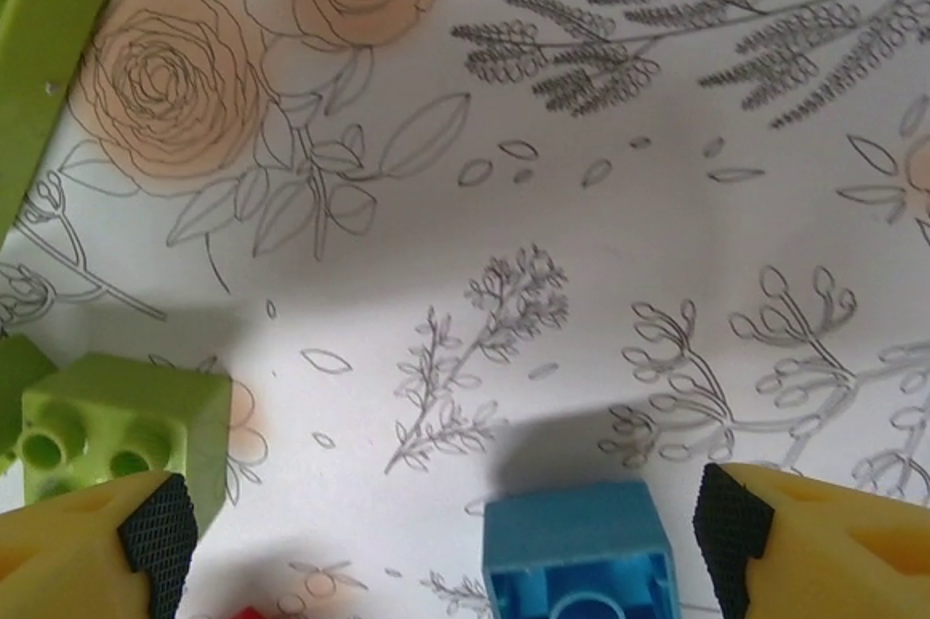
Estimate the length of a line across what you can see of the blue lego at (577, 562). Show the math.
Real span ≈ 3.1 cm
Edge pixels: (484, 562), (673, 562)
Span in the image = 673 - 484 = 189 px
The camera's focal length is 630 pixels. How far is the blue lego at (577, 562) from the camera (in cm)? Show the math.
Distance from the camera = focal length × real span / span in the image = 630 × 3.1 / 189 = 10.3 cm
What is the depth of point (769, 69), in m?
0.104
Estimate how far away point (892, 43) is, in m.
0.102
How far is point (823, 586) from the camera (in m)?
0.065
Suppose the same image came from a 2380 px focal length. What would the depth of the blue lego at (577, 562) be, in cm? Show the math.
Distance from the camera = focal length × real span / span in the image = 2380 × 3.1 / 189 = 39.0 cm
